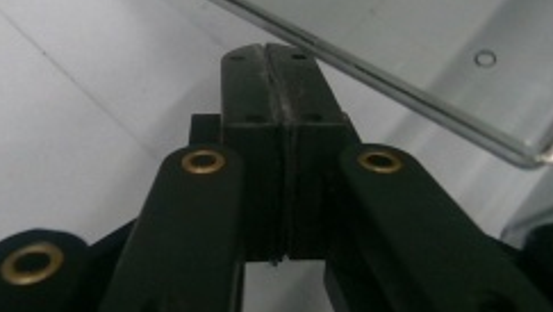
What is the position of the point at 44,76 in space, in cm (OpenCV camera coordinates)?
(-5.5, -1.9, 11.2)

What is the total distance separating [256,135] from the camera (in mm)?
89

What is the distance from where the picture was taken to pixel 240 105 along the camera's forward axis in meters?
0.09

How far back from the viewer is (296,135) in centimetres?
8.9

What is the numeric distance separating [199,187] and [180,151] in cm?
1.2

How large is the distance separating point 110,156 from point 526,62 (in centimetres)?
9.7

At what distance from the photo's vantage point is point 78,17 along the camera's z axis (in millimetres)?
118

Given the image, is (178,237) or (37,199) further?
(37,199)

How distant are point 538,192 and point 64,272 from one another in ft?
0.30

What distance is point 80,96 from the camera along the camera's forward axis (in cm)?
11.1

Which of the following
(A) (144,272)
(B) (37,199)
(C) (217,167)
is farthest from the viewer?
(B) (37,199)

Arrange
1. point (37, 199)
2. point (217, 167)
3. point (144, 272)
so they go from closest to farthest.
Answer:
point (144, 272), point (217, 167), point (37, 199)

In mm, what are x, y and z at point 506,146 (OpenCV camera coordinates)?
(49, -2, 110)

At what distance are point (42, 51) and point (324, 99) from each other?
0.230ft

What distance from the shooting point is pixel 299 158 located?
0.09 m

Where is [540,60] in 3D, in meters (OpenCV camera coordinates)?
(0.060, -0.022, 0.116)

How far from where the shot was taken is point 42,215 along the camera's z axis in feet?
0.34

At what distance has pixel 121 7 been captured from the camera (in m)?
0.12

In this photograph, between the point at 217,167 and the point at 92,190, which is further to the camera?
the point at 92,190

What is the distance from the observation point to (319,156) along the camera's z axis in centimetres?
9.0

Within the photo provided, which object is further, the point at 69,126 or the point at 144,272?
the point at 69,126

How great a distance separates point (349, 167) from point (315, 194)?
1.4 cm
